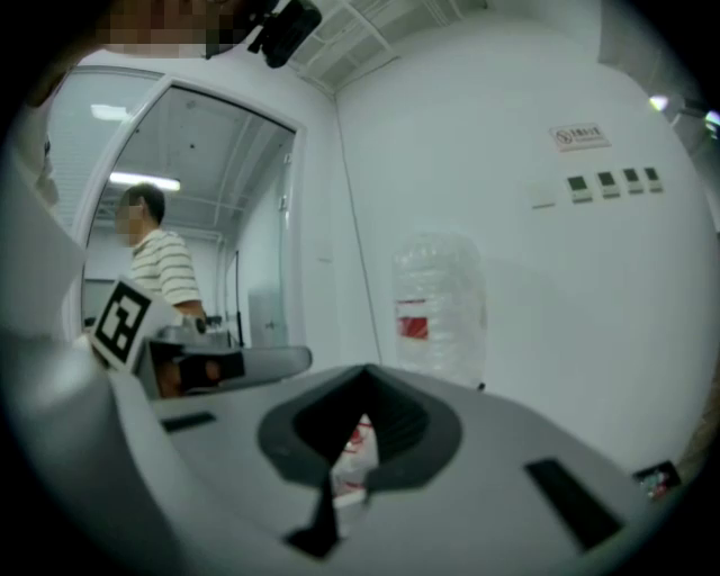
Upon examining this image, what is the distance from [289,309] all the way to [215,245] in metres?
4.081

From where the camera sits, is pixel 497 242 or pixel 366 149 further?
pixel 366 149

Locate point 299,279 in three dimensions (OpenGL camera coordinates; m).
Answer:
(-0.334, 0.027, -0.873)

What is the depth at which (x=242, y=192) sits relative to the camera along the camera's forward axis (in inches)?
89.48

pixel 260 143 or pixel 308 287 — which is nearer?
pixel 308 287

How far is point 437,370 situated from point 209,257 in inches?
186.17

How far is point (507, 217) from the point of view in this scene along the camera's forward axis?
17.25 inches

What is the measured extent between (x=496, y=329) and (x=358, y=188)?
36.85 inches

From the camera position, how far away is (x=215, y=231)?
2865 millimetres

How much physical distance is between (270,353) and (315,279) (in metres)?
0.850

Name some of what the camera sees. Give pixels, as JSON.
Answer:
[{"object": "striped shirt", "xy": [156, 264]}]

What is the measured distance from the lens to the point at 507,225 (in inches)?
17.32

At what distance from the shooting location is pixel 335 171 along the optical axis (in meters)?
1.038

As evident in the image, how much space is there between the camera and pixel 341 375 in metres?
0.090

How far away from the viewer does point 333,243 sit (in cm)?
100.1

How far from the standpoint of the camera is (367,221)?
83.6 cm

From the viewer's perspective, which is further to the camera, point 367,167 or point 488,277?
point 367,167

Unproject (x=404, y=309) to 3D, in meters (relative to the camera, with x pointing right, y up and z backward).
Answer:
(0.112, -0.068, -0.440)
